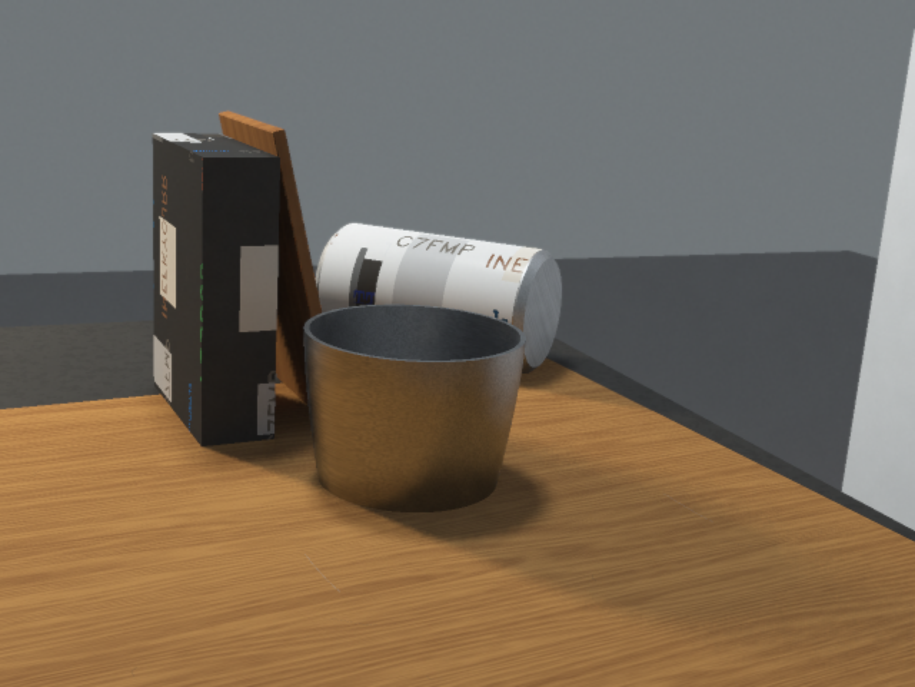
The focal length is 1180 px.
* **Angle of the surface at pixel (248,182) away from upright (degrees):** 0
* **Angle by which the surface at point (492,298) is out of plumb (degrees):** 20
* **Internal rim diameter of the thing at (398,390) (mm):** 83
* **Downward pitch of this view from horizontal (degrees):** 15
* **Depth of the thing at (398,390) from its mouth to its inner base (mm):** 57
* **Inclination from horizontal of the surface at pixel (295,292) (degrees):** 77
